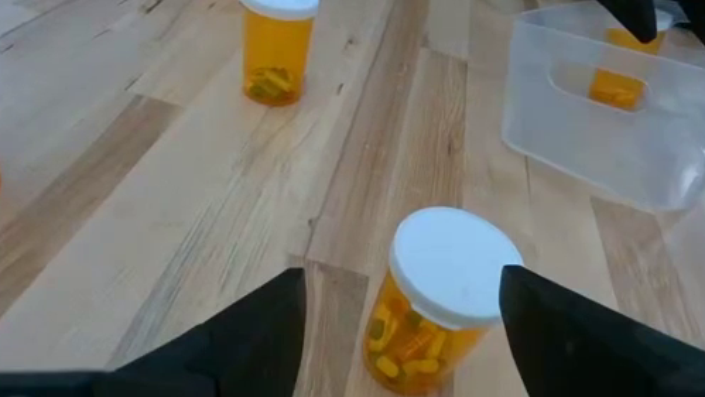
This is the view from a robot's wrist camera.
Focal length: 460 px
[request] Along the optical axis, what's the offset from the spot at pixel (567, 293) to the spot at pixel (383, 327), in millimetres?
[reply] Around 81 millimetres
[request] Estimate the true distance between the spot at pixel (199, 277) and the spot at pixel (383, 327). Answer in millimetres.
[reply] Around 90 millimetres
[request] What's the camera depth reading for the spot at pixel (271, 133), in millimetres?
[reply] Around 287 millimetres
